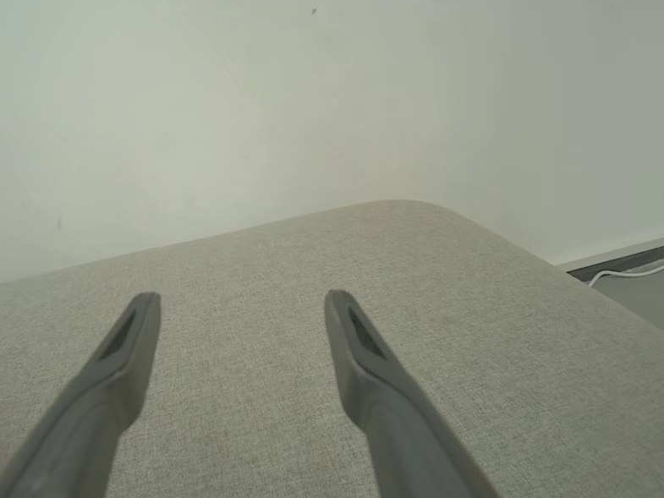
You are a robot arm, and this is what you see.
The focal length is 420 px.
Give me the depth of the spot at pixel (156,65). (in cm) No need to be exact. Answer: 46 cm.
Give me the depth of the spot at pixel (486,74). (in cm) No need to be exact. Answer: 61 cm.
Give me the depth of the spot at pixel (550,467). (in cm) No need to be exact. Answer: 19 cm.
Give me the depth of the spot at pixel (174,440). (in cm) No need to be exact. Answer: 20 cm.
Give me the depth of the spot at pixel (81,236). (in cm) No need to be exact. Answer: 50 cm.
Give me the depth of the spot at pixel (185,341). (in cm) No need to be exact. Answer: 26 cm.
